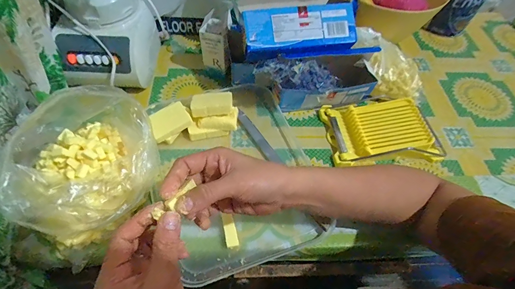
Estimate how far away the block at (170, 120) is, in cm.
46.5
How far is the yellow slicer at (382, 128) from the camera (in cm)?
51.7
